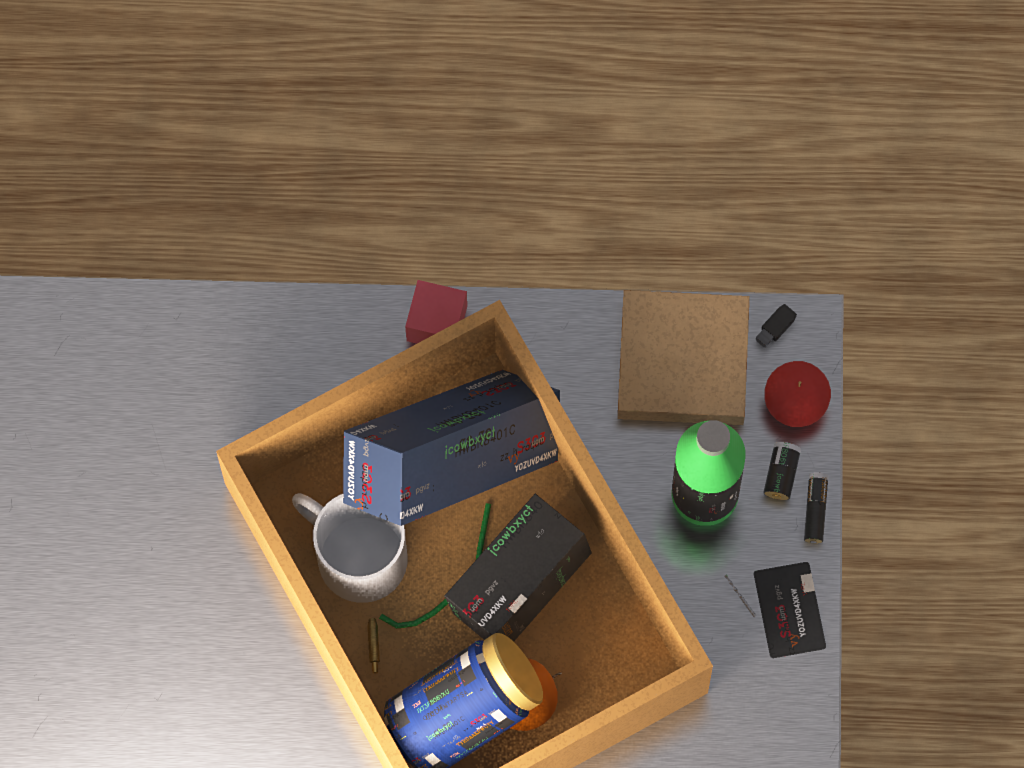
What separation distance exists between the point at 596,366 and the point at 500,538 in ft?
0.737

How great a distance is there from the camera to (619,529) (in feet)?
13.211

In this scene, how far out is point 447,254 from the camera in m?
5.050

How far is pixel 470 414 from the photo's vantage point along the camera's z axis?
403.9 centimetres

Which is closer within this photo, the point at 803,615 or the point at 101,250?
the point at 803,615

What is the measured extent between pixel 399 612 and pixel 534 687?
0.632ft

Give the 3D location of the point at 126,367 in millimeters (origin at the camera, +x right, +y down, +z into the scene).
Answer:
(-369, -16, 4197)

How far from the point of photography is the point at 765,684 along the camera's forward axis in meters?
4.108

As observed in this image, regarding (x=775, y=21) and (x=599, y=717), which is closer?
(x=599, y=717)

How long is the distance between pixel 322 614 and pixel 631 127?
4.065 ft

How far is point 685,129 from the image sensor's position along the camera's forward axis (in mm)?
5091

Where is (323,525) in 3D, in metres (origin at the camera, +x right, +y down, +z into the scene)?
(-0.176, 0.132, 4.090)

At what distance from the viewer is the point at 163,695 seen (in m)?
4.108

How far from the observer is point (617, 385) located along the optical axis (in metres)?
4.189

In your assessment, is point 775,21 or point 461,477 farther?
point 775,21

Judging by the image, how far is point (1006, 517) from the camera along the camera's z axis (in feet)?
16.275

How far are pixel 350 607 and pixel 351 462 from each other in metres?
0.190
